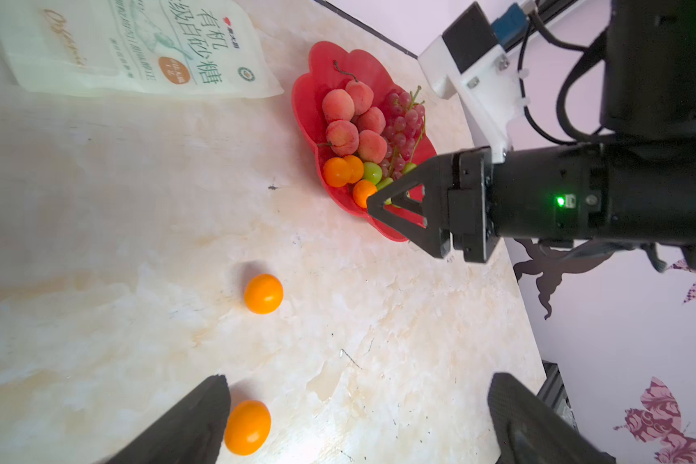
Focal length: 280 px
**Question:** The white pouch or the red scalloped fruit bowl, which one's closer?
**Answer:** The white pouch.

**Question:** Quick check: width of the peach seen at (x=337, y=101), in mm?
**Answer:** Looks like 39 mm.

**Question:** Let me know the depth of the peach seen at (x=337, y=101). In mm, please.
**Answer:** Depth: 339 mm.

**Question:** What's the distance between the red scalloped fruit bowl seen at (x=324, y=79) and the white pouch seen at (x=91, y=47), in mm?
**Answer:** About 218 mm apart.

